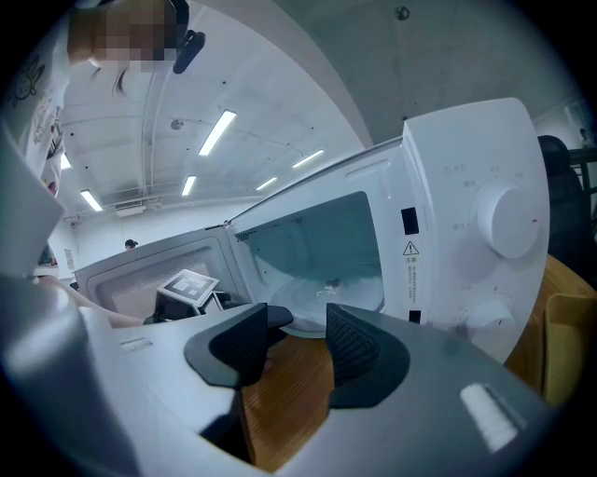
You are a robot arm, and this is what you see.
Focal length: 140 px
Is the spot at pixel <242, 217> nearer than 100 mm to the camera or not? no
In this image, is the spot at pixel <328, 282> over 810 mm away from the camera? no
When you look at this picture and think about how far things are from the camera, which would you say is nearer, the spot at pixel <382, 209> or the spot at pixel <167, 208>? the spot at pixel <382, 209>
Quick one: the spot at pixel <359, 134> nearer the lens than the spot at pixel <340, 327>? no
Along the viewing direction, how far away is the spot at pixel <242, 178> (millimeters)? 4639 mm
Roughly how far is the spot at pixel <242, 178> from the spot at pixel <340, 327> in the actual scene (millimeters)? 5409 mm
